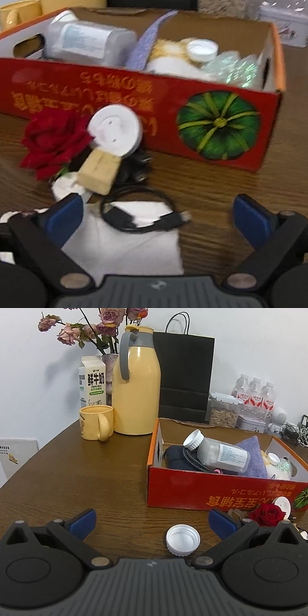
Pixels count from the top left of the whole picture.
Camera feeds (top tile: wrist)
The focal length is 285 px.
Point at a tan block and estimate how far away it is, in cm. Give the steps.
Pixel: (98, 172)
Endpoints: (82, 164), (115, 178)
Size in pixels = √((115 − 82)² + (178 − 164)²) = 36 px
Real size ≈ 2.3 cm
Depth = focal length × real size ÷ size in pixels = 285 × 2.3 ÷ 36 = 18.2 cm
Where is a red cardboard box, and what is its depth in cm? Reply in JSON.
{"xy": [121, 99], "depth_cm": 21.0}
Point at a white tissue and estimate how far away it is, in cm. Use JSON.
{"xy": [128, 245], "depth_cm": 14.9}
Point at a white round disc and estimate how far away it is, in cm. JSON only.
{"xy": [115, 130], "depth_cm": 20.1}
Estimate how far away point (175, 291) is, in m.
0.053
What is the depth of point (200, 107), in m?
0.191
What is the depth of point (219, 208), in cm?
18.3
